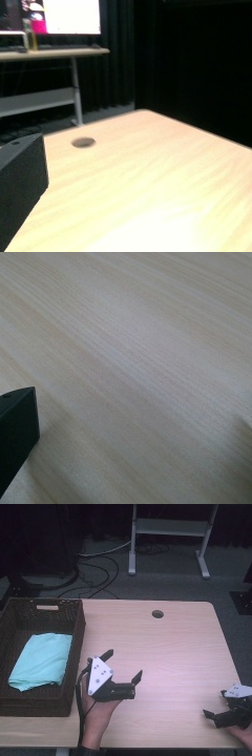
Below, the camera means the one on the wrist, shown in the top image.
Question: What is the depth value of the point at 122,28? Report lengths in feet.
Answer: ~8.3 feet

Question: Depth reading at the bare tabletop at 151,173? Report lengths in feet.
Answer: ~1.3 feet

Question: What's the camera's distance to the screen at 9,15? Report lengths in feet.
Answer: ~5.6 feet

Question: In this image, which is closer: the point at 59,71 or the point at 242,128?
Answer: the point at 242,128

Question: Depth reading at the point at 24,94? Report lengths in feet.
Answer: ~6.4 feet

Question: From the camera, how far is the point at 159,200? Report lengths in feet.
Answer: ~1.1 feet

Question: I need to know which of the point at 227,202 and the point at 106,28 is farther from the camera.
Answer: the point at 106,28

